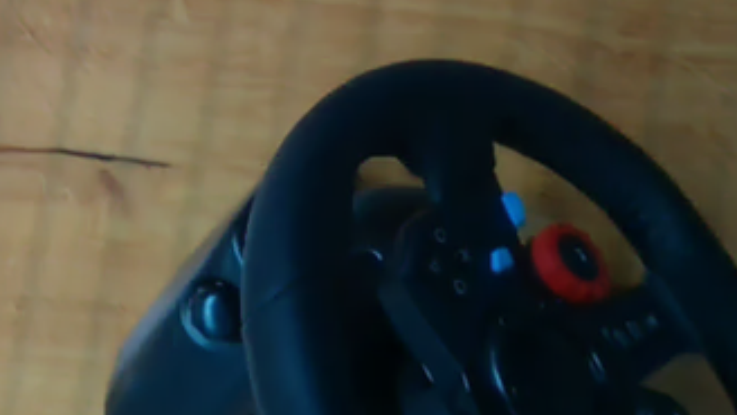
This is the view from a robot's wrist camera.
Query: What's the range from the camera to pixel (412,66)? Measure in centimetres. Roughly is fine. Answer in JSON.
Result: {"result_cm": 42}
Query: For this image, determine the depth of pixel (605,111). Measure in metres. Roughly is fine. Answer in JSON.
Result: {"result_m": 0.56}
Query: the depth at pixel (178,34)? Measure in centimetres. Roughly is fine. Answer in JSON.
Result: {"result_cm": 55}
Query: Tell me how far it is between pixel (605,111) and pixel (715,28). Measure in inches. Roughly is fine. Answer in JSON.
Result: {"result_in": 3}
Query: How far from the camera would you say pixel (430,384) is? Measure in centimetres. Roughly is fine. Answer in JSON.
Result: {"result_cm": 38}
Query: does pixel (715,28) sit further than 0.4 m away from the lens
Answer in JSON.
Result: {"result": true}
